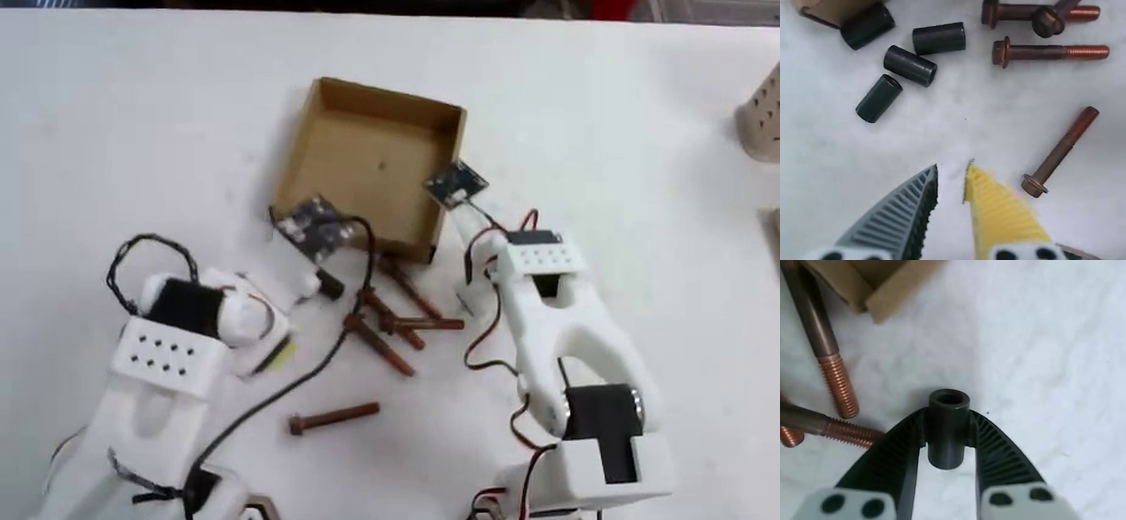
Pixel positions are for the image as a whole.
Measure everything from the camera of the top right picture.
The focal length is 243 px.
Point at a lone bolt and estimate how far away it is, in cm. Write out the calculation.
Location: (1058, 151)
Edges: (1027, 192), (1094, 119)
Size in pixels = √((1094 - 1027)² + (192 - 119)²) = 99 px
Physical size ≈ 6.8 cm
Distance = focal length × physical size / size in pixels = 243 × 6.8 / 99 = 16.7 cm
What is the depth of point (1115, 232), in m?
0.183
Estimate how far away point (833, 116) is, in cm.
19.7
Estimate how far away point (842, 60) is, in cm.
18.8
